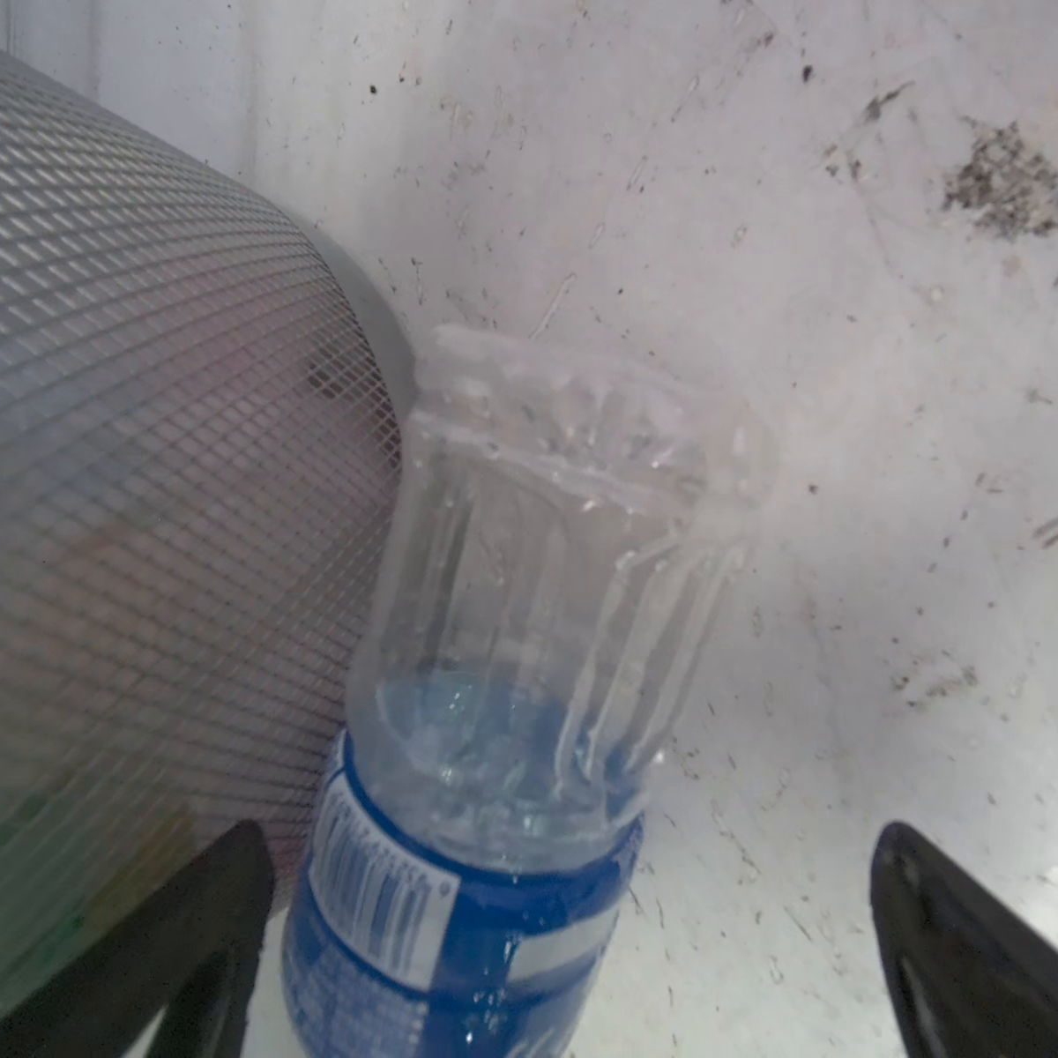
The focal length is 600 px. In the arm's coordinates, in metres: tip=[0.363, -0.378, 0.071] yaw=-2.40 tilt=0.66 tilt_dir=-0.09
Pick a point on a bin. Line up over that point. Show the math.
Bin: pixel (20, 413)
Going straight down, the gripper lands at: (572, 864)
Error right in the image ~ -0.056 m
Error up in the image ~ 0.063 m
Image right, in the arm's axes = (cos(yaw), sin(yaw)) = (cos(-2.40), sin(-2.40)) = (-0.737, -0.675)
Image up, in the arm's axes = (-sin(yaw), cos(yaw)) = (0.675, -0.737)
Move = error right * image right + error up * image up = -0.056 * (-0.737, -0.675) + 0.063 * (0.675, -0.737) = (0.084, -0.009) m
Goal = tip + move = (0.363, -0.378) + (0.084, -0.009) = (0.447, -0.387) m
Distance to move = sqrt(0.084**2 + (-0.009)**2) = 0.084 m
Lined up before moving (within 0.02 m)? 0.084 >= 0.02, so no
